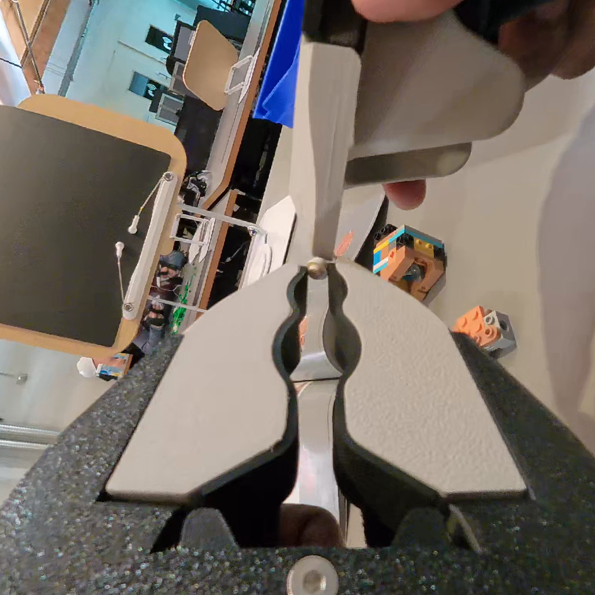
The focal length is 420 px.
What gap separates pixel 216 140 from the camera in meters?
2.433

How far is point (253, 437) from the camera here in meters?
0.073

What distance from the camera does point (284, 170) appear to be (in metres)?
0.684

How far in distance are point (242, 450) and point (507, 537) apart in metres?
0.041

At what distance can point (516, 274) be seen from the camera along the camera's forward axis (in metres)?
0.215

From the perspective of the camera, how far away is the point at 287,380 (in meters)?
0.084

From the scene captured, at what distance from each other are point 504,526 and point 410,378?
3.0 centimetres

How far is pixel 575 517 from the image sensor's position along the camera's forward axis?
59 mm

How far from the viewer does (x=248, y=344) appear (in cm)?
9.3

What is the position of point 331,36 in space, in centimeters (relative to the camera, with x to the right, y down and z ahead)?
(0.9, -6.3, 10.1)

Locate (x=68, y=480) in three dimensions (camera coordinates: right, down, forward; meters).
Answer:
(-0.035, 0.028, 0.068)

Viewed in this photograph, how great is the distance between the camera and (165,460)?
70 mm

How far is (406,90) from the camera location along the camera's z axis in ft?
0.360

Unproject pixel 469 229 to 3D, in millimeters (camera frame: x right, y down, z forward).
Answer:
(107, -43, 255)
